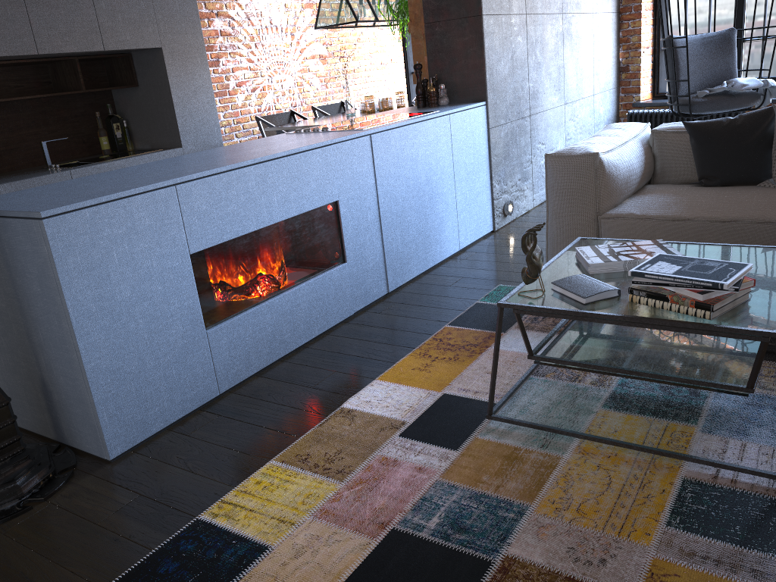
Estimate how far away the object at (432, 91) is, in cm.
422.4
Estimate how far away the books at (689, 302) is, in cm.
189.6
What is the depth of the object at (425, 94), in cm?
432.6
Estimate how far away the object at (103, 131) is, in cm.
516.2
